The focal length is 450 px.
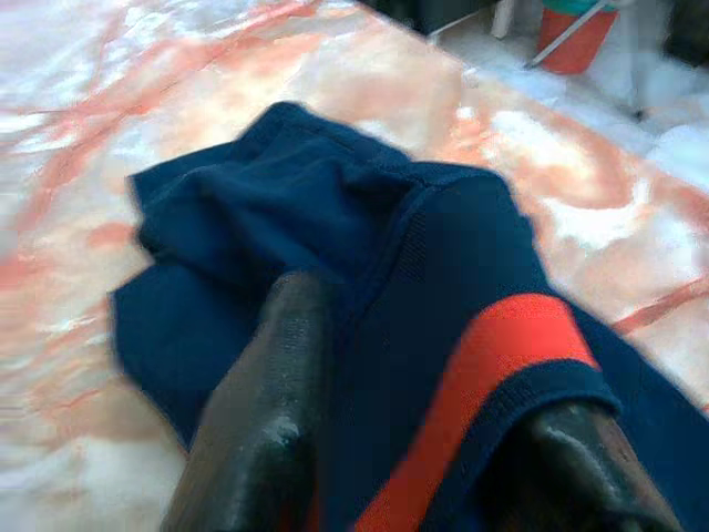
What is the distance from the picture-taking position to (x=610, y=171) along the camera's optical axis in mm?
224

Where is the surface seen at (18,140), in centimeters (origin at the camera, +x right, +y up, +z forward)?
(-20.9, 7.6, 27.5)

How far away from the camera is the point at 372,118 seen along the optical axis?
0.261 metres

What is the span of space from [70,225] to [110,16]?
0.238 m

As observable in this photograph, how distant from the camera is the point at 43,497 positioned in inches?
5.97

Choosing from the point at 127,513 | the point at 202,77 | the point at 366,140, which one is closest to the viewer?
the point at 127,513

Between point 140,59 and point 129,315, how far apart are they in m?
0.226

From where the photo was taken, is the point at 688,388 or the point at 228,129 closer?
the point at 688,388

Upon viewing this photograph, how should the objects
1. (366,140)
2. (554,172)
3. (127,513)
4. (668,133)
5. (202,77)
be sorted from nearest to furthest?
(127,513) < (366,140) < (554,172) < (202,77) < (668,133)

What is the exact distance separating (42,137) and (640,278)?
0.333m

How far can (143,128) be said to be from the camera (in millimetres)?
272

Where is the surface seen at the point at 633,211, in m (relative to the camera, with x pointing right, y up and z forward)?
(0.126, 0.025, 0.207)

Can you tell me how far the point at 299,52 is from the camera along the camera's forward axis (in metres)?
0.311

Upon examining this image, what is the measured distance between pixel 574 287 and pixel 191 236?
0.158 metres

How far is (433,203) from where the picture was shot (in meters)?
0.118

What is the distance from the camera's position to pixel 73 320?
19.3 centimetres

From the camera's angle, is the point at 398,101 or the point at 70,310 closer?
the point at 70,310

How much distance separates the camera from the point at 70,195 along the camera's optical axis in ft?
0.791

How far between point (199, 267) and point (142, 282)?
0.109ft

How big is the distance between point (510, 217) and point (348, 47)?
0.812ft

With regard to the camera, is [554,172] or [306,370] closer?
[306,370]

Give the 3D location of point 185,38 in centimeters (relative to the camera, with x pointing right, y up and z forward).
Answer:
(-13.0, 17.0, 33.6)

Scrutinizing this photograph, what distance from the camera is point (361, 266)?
136 millimetres
